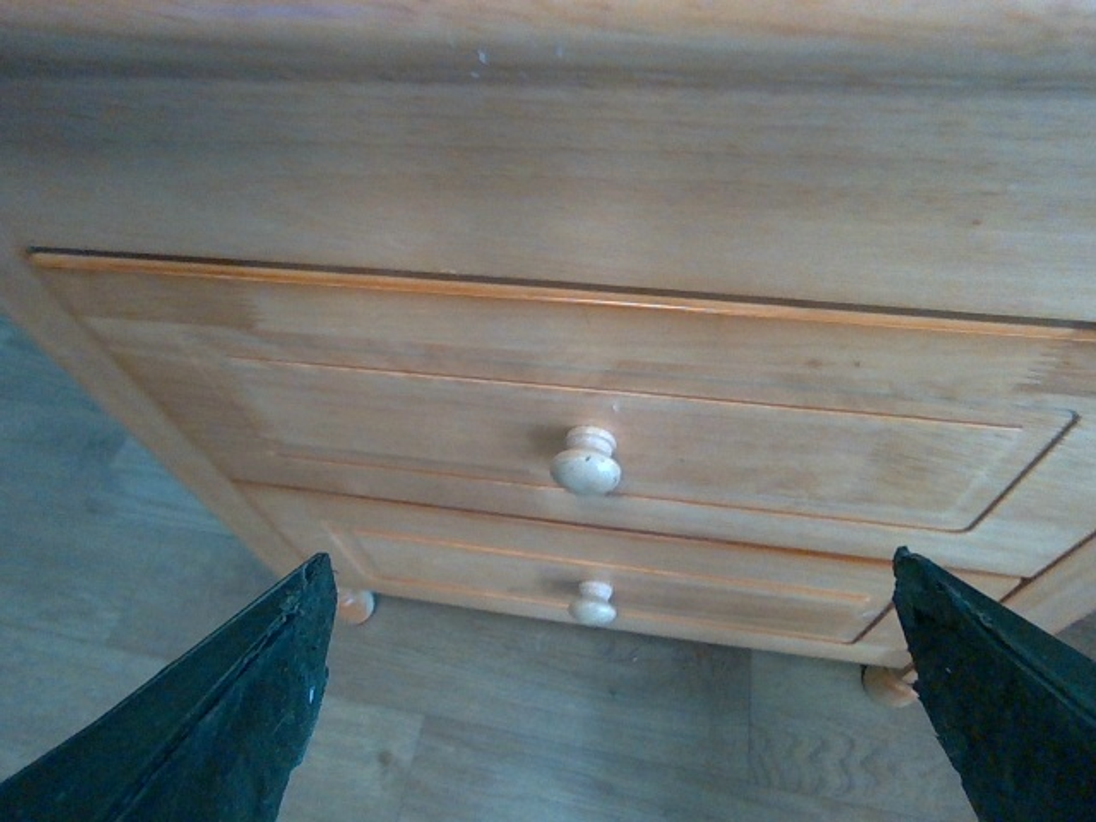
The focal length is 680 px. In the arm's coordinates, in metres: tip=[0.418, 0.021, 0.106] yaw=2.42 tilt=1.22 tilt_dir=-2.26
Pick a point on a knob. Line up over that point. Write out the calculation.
Knob: at (584, 461)
Going straight down, the gripper lands: below the image
Gap right in the image ~ -0.006 m
Gap up in the image ~ 0.091 m
Image right, in the arm's axes = (cos(yaw), sin(yaw)) = (cos(2.42), sin(2.42)) = (-0.751, 0.661)
Image up, in the arm's axes = (-sin(yaw), cos(yaw)) = (-0.661, -0.751)
Move = gap right * image right + gap up * image up = -0.006 * (-0.751, 0.661) + 0.091 * (-0.661, -0.751) = (-0.056, -0.072) m
Goal = tip + move = (0.418, 0.021) + (-0.056, -0.072) = (0.362, -0.051) m
Distance to move = sqrt((-0.056)**2 + (-0.072)**2) = 0.091 m
Lined up already (within 0.02 m)? 0.091 >= 0.02, so no
